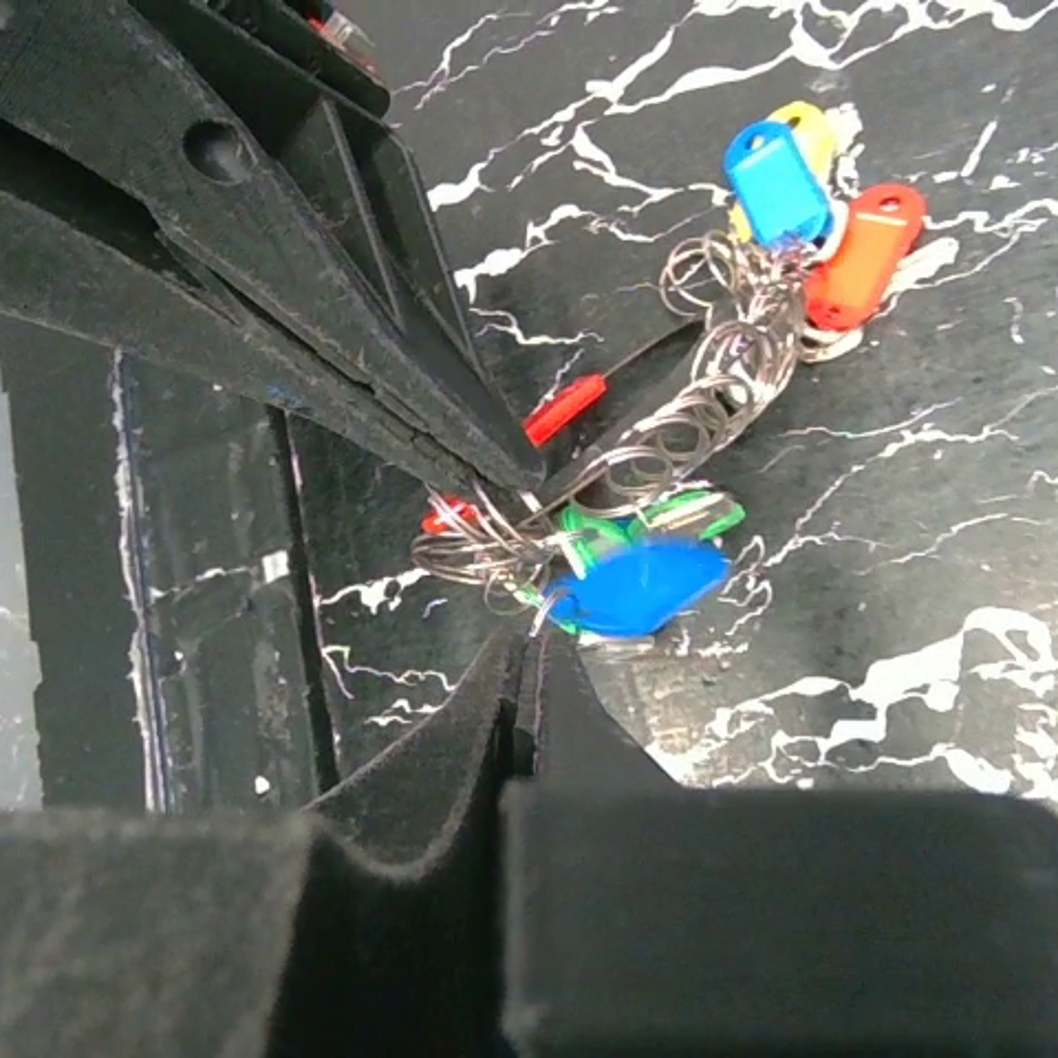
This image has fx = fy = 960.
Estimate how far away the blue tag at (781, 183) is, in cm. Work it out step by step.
True span ≈ 2.2 cm
Opposite edges: (740, 202), (811, 171)
Span in the image = √((811 - 740)² + (202 - 171)²) = 77 px
Depth = focal length · true span / span in the image = 960 · 2.2 / 77 = 27.4 cm
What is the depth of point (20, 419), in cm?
38.4
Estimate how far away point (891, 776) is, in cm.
25.3
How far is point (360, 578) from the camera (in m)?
0.32
